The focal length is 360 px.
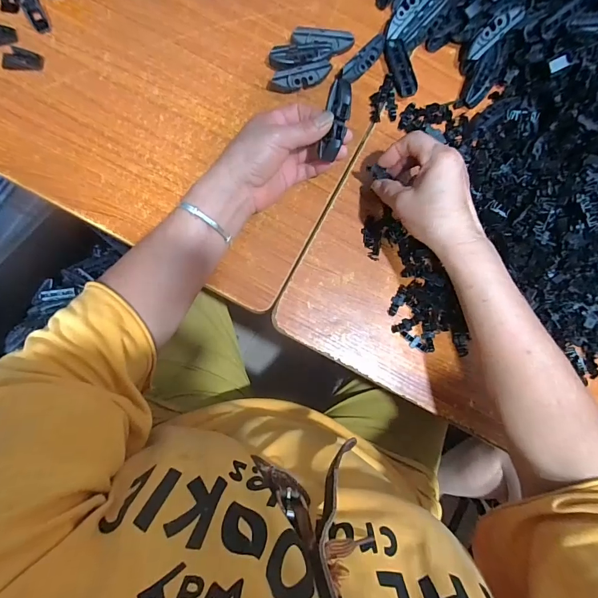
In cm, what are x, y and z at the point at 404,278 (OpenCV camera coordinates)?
(11.9, -2.3, 41.0)

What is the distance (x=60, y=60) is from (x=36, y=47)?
28 millimetres

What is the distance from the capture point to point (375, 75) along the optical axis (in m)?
0.436

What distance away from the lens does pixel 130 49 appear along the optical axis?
41.7 cm

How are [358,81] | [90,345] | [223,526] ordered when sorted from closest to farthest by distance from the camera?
[223,526] → [90,345] → [358,81]

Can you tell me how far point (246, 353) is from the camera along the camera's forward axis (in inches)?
37.68

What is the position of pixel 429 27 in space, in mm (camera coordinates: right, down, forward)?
(154, -320, 428)

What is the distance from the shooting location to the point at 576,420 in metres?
0.270

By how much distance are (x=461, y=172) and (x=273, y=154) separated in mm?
170

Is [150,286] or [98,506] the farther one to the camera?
[150,286]

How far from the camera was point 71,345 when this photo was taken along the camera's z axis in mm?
274

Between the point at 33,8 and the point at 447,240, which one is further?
the point at 33,8

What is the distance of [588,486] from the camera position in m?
0.259

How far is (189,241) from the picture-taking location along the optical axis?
0.320m

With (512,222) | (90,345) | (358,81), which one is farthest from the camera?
(358,81)

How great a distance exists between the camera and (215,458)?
265 mm

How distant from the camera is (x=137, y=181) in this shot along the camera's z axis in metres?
0.398

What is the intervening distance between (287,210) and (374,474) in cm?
28.9

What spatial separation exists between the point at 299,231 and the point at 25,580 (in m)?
0.338

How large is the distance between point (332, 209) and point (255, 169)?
0.369ft

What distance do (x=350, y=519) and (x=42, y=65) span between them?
549 mm

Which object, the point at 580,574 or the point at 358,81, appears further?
the point at 358,81

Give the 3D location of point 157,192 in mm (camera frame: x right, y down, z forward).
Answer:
(-156, -117, 399)
